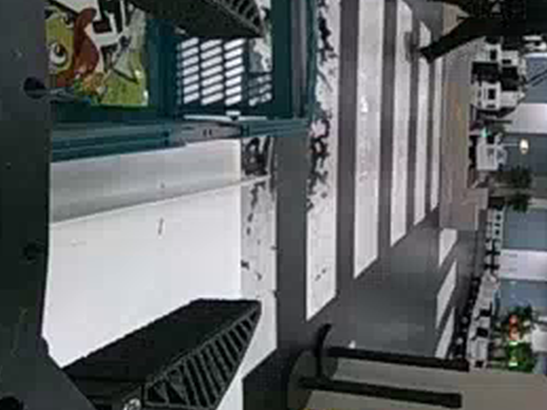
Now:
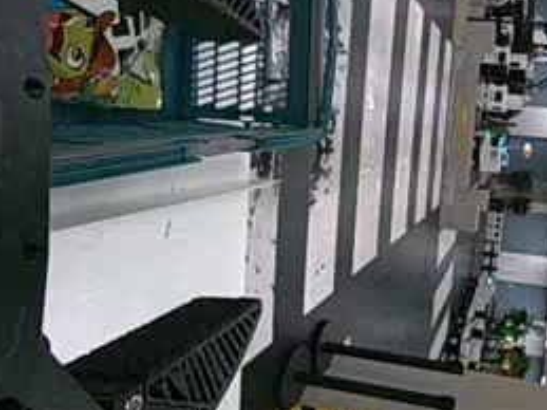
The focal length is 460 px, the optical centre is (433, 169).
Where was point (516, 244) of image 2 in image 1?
[517, 241]
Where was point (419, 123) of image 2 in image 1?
[413, 123]
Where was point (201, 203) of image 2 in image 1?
[193, 201]
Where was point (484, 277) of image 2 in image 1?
[487, 276]
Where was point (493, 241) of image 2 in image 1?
[494, 239]
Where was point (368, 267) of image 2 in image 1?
[369, 269]
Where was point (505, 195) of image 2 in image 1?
[505, 193]
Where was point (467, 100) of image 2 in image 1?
[461, 99]
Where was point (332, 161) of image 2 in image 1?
[328, 165]
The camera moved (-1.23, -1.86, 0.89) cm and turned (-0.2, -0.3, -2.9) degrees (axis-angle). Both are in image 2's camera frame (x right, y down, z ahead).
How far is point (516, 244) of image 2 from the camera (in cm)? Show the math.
Match in image 1: (517, 241)
Lens distortion: small
Without the rotation = (517, 241) rotated by (0.2, 0.3, 2.9) degrees = (516, 244)
Shift in x = 516 − 516 = 0 px, too small to triangulate
Depth by eye ≈ 1424.7 cm
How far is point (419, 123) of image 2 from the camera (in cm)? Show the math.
Match in image 1: (413, 123)
Lens distortion: small
Without the rotation = (413, 123) rotated by (0.2, 0.3, 2.9) degrees = (418, 120)
Shift in y = 120 − 123 = -3 px, too small to triangulate
Depth by eye ≈ 468.5 cm
